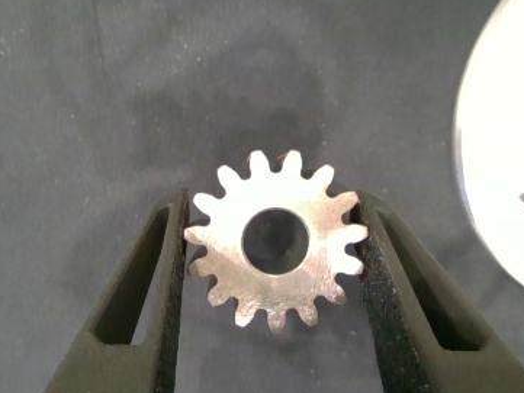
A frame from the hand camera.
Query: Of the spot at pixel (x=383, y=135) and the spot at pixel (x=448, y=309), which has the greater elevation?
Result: The spot at pixel (x=448, y=309) is higher.
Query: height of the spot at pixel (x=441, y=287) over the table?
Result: Its height is 75 mm.
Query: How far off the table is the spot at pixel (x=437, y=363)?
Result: Its height is 93 mm.
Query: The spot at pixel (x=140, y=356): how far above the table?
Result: Its height is 91 mm.
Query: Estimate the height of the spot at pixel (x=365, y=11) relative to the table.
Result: Its height is 0 mm.
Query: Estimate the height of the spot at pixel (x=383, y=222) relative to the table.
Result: Its height is 57 mm.
